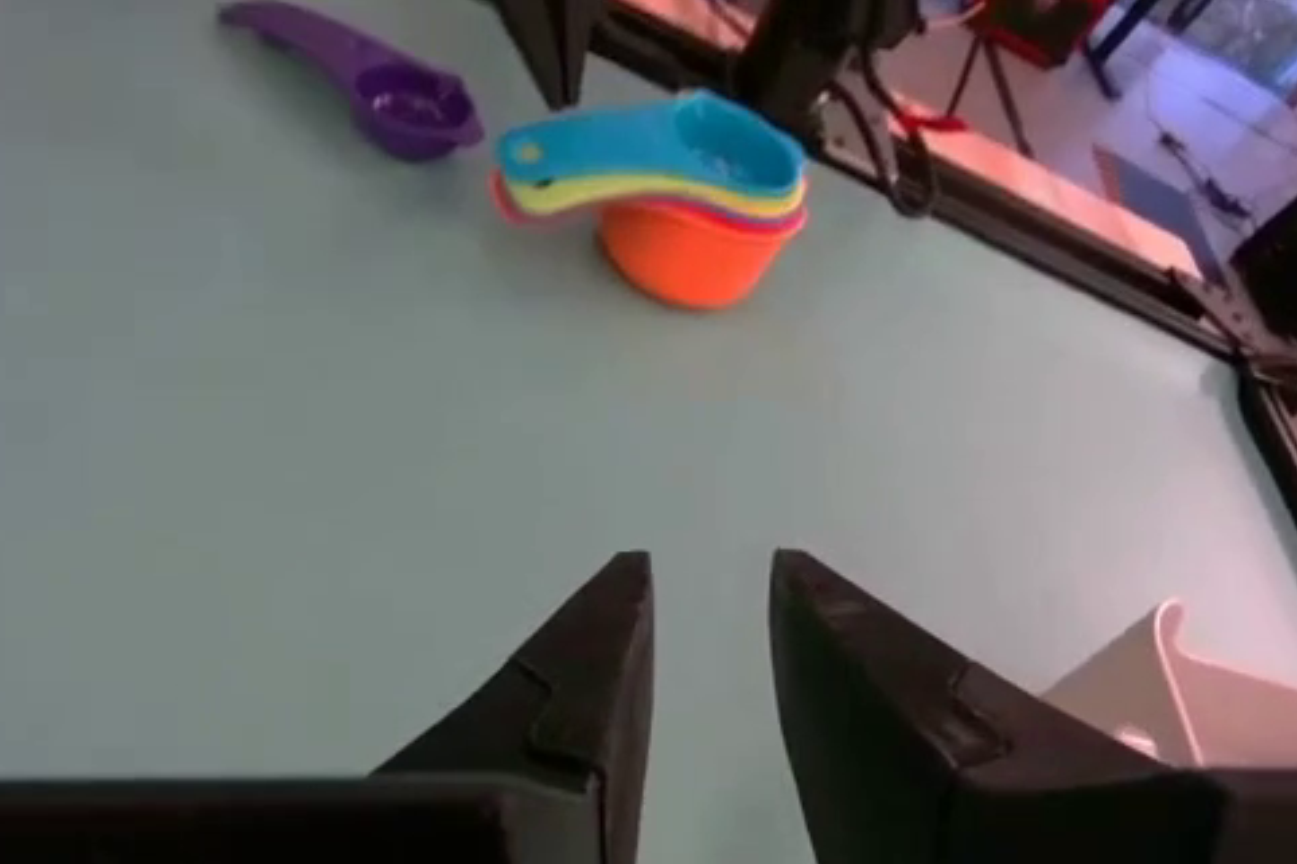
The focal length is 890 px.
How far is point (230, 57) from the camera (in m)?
0.38
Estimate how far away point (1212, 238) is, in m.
3.25
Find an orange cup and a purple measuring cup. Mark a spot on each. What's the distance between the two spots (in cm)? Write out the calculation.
Orange cup: at (684, 254), depth ≈ 37.0 cm
Purple measuring cup: at (415, 114), depth ≈ 38.7 cm
Difference across the image ≈ 13.5 cm
Depth difference = 38.7 − 37.0 = 1.7 cm
Distance = √(difference across the image² + depth difference²) = √(13.5² + 1.7²) = 13.6 cm
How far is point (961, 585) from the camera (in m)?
0.37
